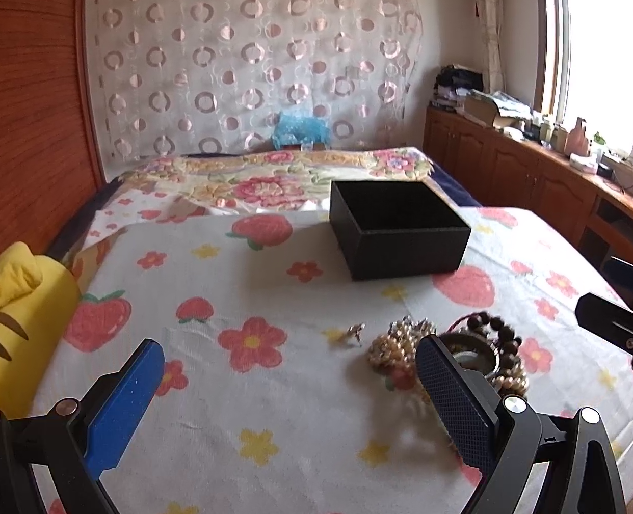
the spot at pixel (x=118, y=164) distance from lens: 6.1 feet
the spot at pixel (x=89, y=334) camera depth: 0.7 feet
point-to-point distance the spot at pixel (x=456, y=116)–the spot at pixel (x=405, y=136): 1.6 feet
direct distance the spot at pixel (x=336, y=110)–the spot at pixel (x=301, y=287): 6.7 feet
